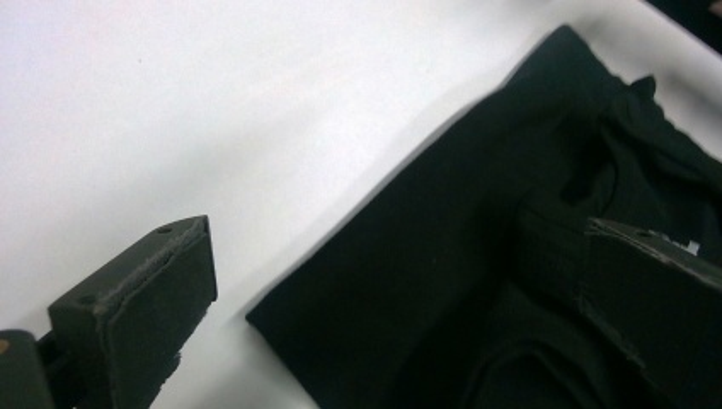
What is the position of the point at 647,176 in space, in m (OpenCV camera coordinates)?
(0.184, -0.018, 0.235)

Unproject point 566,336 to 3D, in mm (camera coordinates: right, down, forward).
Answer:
(89, 57, 159)

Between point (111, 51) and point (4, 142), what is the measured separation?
64mm

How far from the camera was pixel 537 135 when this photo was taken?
254 mm

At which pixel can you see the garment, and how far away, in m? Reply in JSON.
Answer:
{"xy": [475, 256], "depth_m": 0.190}

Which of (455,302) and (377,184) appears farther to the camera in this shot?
(377,184)

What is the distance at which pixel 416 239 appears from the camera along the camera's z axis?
0.183m

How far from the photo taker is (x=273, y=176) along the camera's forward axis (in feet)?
0.580

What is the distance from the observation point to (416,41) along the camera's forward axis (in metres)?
0.265

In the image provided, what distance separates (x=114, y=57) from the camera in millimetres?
180

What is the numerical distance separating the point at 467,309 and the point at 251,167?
12.1cm

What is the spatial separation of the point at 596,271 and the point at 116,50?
22.0cm

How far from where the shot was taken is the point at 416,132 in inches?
8.75

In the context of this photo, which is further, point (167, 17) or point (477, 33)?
point (477, 33)

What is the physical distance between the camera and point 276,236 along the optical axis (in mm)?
163

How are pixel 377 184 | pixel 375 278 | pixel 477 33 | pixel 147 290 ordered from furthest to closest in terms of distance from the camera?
pixel 477 33 > pixel 377 184 > pixel 375 278 > pixel 147 290

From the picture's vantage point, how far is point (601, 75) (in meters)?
0.325

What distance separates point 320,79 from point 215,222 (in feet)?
0.354
